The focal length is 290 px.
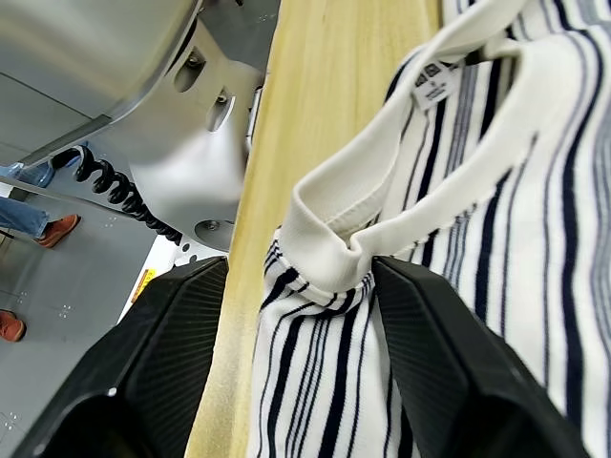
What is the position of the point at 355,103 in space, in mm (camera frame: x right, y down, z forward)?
(28, -77, 157)

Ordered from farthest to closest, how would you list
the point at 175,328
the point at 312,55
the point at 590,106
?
the point at 312,55, the point at 590,106, the point at 175,328

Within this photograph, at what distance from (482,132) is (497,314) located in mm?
70

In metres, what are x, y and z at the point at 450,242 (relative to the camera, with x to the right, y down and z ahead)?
(0.051, -0.001, 0.102)

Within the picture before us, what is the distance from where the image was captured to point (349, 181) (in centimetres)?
11.2

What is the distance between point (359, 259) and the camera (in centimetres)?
10.0

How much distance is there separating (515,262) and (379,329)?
0.153ft

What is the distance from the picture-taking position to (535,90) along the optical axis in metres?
0.107

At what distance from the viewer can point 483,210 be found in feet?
0.334

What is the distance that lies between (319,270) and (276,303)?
26mm

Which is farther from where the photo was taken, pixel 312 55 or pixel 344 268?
pixel 312 55

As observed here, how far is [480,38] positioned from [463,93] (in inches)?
0.96

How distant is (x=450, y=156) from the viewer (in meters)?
0.114

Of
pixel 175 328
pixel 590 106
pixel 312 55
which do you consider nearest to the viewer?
pixel 175 328

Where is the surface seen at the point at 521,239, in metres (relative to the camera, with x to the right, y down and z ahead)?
(0.069, -0.002, 0.092)

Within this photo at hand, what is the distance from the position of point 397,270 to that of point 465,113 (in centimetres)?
8.1

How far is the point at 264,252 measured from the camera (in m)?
0.138

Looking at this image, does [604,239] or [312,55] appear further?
[312,55]

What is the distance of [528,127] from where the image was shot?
10.5 cm

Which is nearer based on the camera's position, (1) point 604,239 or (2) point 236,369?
(1) point 604,239

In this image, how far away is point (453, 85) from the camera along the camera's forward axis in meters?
0.125

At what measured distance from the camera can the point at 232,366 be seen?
0.120m
